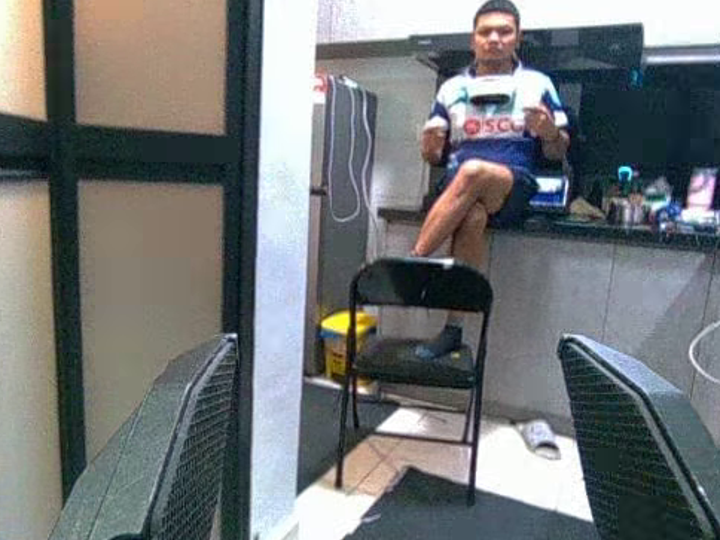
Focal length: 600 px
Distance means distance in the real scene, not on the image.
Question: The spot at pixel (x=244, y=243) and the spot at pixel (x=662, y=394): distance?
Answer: about 106.1 cm

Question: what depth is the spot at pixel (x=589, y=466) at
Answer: about 10.1 cm

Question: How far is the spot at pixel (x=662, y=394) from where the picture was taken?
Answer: about 8.6 cm

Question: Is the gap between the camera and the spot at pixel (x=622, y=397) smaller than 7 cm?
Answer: nope

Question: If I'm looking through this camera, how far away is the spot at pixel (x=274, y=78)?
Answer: about 112.1 cm

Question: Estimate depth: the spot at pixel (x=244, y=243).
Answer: about 111.3 cm

